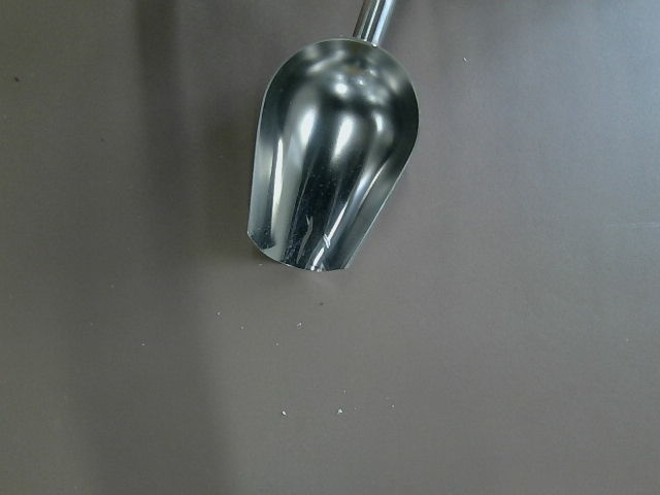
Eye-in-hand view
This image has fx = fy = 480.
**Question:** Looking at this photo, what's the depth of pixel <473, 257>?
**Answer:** 341mm.

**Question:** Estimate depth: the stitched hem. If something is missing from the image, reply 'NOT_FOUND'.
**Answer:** NOT_FOUND

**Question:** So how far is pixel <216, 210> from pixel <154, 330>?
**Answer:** 91mm.

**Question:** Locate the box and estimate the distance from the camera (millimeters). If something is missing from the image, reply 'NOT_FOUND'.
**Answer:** NOT_FOUND

